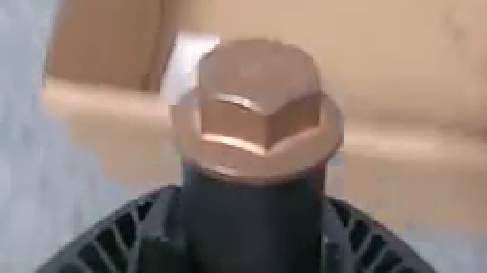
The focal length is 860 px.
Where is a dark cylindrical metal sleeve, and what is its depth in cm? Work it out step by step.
Location: (254, 235)
Edge pixels: (194, 272), (320, 270)
Apparent span = √((320 − 194)² + (272 − 270)²) = 126 px
Actual span ≈ 1.7 cm
Distance = focal length × actual span ÷ apparent span = 860 × 1.7 ÷ 126 = 11.6 cm
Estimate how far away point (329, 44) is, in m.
0.322
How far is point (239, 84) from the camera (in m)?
0.103
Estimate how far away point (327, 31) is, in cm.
32.5
